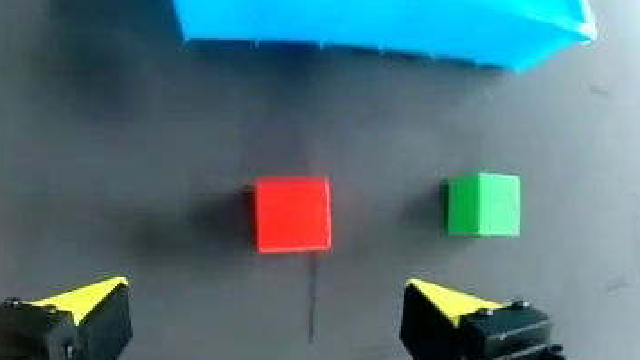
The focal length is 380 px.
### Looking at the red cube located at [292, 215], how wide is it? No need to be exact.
3 cm

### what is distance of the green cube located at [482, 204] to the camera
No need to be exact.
16 cm

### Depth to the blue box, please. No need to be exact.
16 cm

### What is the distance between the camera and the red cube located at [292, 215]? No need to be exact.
15 cm

